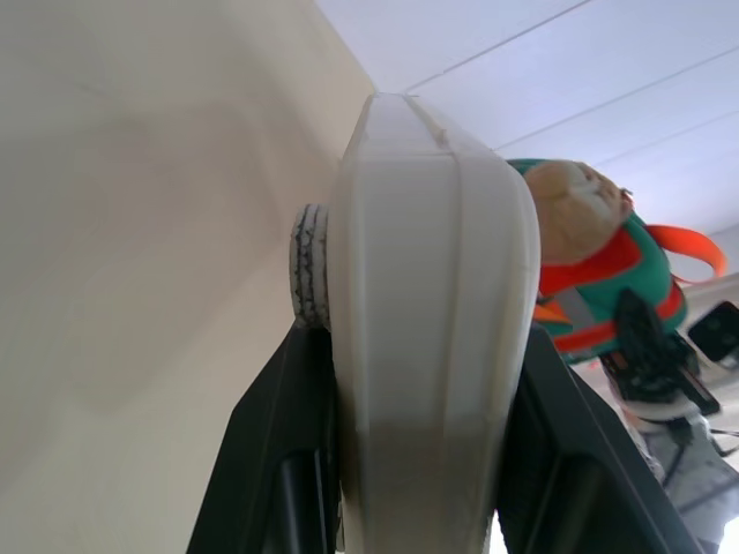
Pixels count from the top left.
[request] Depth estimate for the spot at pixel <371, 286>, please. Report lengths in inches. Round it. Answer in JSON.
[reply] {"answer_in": 2}
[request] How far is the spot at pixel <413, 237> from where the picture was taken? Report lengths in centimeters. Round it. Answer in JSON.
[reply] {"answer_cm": 6}
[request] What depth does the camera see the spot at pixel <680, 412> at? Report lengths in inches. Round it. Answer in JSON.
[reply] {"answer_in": 13}
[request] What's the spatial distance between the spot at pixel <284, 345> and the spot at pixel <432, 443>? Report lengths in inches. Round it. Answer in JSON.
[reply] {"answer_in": 1}
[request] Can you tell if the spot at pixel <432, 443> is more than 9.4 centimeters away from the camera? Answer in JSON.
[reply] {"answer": false}
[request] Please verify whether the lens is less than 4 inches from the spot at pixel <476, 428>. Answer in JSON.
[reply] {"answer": true}
